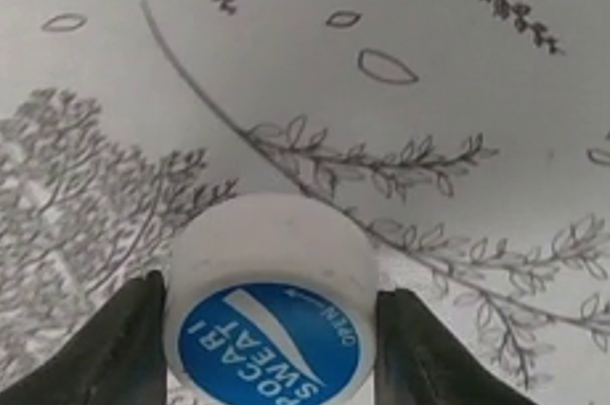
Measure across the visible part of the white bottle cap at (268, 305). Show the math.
Actual size ~ 2.7 cm
Edge pixels: (169, 300), (373, 311)
Size in pixels = sqrt((373 - 169)**2 + (311 - 300)**2) = 204 px
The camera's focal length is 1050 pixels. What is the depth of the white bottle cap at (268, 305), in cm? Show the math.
Distance from the camera = focal length * actual size / size in pixels = 1050 * 2.7 / 204 = 13.9 cm
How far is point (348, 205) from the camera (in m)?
0.154
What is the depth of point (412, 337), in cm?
11.8
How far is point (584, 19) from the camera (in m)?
0.135
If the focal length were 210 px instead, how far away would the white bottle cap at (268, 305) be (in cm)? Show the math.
Distance from the camera = focal length * actual size / size in pixels = 210 * 2.7 / 204 = 2.8 cm
